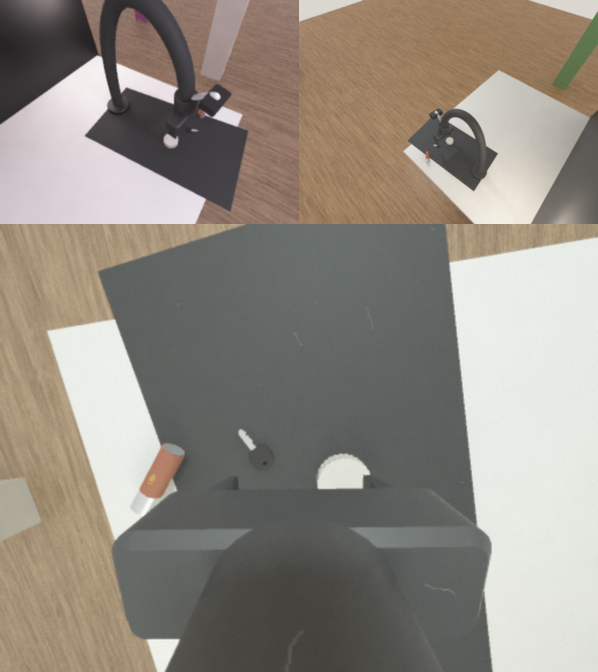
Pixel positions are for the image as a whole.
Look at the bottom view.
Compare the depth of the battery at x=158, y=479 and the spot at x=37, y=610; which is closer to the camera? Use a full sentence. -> Between the battery at x=158, y=479 and the spot at x=37, y=610, the one that comes first in depth is the battery at x=158, y=479.
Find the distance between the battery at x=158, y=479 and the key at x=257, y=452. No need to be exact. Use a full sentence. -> Going straight from the battery at x=158, y=479 to the key at x=257, y=452 covers 0.09 meters.
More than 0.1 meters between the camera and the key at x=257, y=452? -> yes
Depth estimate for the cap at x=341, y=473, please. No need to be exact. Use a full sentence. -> The cap at x=341, y=473 has a depth from the camera of 0.22 meters.
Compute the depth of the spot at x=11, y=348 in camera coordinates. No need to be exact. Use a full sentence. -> The camera is separated from the spot at x=11, y=348 by 0.98 meters.
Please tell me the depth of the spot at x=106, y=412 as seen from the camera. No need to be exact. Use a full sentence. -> The distance from the camera to the spot at x=106, y=412 is 0.23 meters.
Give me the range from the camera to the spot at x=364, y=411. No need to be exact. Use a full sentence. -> The spot at x=364, y=411 sits 0.22 meters from the camera.
